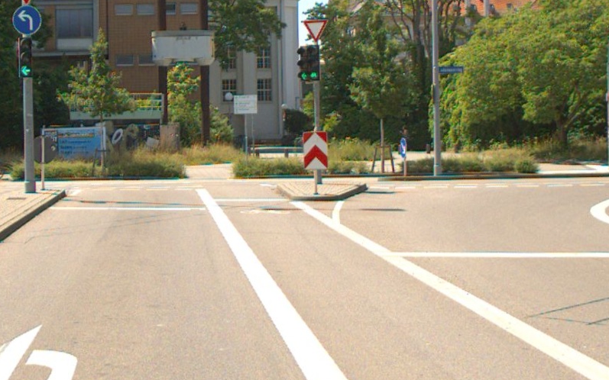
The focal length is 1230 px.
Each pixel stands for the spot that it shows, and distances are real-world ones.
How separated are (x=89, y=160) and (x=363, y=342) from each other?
53.1 meters

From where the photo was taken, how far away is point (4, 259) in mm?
14160

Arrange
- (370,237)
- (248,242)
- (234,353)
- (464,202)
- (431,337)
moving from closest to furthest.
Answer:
(234,353), (431,337), (248,242), (370,237), (464,202)

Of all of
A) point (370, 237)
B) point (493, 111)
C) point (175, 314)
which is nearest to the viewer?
point (175, 314)

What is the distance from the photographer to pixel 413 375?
313 inches

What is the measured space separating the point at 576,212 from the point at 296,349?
15.0m

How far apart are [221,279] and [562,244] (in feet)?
20.4

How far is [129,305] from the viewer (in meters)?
10.7

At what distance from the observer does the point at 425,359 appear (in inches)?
333

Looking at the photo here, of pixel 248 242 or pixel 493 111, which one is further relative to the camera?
pixel 493 111

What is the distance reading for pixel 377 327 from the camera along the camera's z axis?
9707 millimetres

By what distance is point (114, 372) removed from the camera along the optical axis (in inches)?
308

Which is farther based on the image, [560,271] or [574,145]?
[574,145]

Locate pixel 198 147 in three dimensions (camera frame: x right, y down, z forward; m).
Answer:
(-5.73, -2.18, 66.48)

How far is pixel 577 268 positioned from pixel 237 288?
14.2 feet

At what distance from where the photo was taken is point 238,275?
12.9m

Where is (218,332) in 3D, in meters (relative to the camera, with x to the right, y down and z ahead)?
(-0.66, 1.03, 9.38)

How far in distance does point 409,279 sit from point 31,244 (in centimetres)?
546

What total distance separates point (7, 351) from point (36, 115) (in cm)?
6365

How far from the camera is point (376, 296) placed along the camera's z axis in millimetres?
11600

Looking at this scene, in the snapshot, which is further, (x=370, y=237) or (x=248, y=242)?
(x=370, y=237)

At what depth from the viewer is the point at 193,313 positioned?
1034 cm

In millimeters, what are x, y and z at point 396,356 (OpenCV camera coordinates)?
(618, 1072, 8515)
